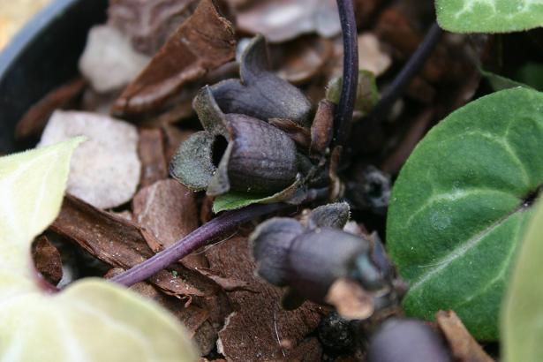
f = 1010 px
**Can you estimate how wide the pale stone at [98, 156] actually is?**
15 millimetres

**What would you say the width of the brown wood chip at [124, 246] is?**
7 millimetres

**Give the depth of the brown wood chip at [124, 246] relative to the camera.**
159 millimetres

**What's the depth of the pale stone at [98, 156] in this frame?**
183 millimetres

